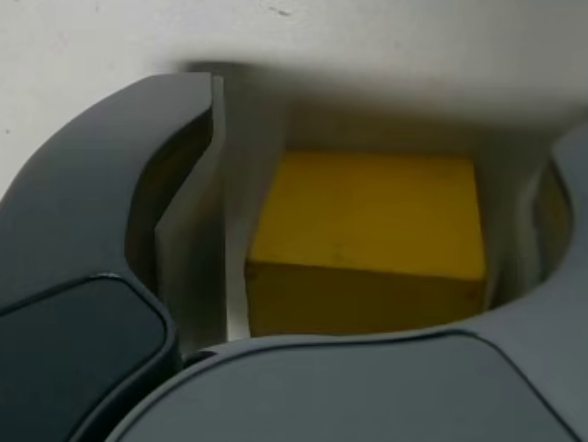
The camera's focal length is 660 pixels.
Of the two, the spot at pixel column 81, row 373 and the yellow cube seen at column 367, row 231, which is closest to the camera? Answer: the spot at pixel column 81, row 373
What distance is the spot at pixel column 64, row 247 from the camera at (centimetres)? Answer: 7.8cm
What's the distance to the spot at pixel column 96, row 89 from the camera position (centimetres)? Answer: 13.8cm
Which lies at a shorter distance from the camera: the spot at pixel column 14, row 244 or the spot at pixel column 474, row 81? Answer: the spot at pixel column 14, row 244
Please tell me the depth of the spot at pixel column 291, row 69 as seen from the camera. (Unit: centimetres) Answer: 12.8cm
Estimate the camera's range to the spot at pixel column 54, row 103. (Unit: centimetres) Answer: 14.2cm
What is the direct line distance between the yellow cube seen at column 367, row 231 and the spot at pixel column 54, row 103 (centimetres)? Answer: 7.6cm
